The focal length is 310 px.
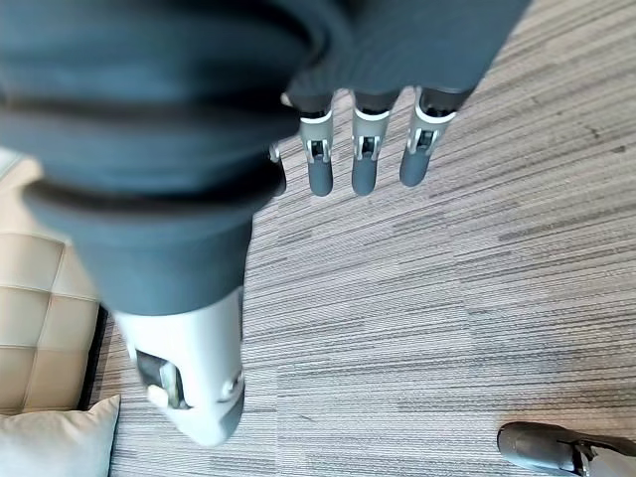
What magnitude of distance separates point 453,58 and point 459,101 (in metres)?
0.048

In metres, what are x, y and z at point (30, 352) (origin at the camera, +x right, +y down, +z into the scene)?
(-0.907, 0.326, 1.035)

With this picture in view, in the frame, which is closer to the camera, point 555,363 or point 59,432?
point 555,363

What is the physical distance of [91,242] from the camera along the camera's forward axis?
0.166 feet

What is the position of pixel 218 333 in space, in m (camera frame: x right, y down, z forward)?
(-0.018, 0.017, 0.067)

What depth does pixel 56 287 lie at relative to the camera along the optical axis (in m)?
1.144

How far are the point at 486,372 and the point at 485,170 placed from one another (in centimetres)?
39.6

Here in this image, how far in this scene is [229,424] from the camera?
0.273ft

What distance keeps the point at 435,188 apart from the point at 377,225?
0.148 metres

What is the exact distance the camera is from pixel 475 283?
600 millimetres

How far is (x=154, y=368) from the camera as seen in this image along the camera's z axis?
0.066 meters

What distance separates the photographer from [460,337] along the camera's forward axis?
0.589 meters

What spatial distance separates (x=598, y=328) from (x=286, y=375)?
59.7 centimetres

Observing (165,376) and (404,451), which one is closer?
(165,376)

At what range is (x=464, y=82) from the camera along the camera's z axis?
0.077 meters

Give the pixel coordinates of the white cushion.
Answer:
[54, 442]

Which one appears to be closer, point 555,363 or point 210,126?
point 210,126

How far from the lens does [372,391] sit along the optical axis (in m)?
0.644
